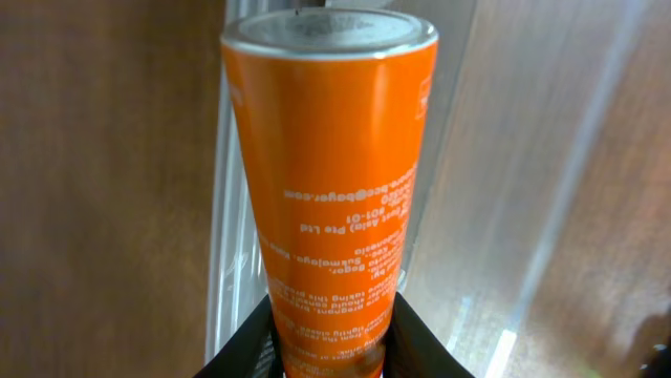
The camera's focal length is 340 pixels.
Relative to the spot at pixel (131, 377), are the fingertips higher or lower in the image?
higher

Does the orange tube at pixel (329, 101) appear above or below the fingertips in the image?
above

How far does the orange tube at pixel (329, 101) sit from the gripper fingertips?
0.068 m

